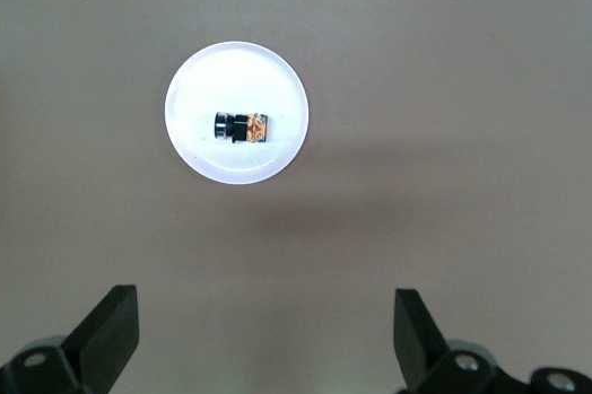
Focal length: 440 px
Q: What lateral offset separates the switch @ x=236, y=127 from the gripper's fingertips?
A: 2.5 inches left
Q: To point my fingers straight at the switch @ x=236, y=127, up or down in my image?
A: up
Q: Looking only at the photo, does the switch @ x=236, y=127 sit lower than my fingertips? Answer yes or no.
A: no
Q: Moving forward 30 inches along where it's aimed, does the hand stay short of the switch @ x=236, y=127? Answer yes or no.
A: no
